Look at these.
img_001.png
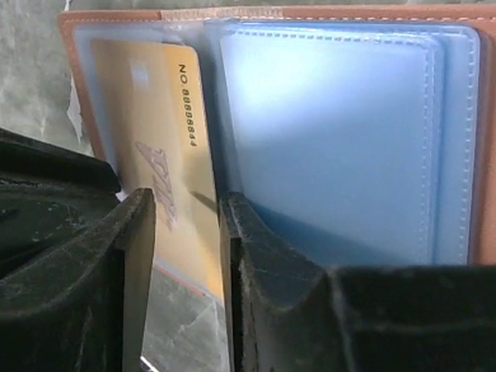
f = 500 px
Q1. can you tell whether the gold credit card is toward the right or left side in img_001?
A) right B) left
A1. B) left

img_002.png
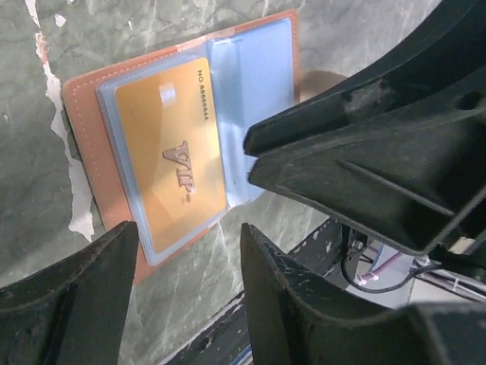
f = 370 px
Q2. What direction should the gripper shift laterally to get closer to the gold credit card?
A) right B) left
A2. B) left

